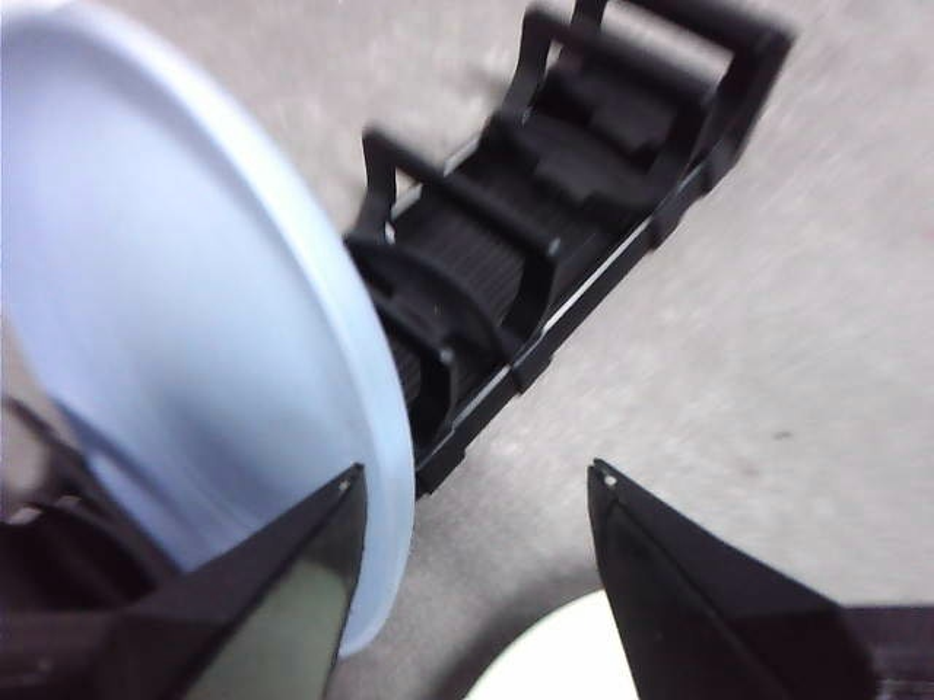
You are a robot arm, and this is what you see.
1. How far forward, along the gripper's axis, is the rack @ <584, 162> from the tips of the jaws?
0.256 metres
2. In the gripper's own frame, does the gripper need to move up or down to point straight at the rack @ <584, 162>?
Up
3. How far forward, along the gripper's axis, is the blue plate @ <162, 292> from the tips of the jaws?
0.096 metres
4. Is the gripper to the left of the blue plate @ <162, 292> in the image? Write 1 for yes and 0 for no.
0
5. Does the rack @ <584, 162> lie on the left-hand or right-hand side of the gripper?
Right
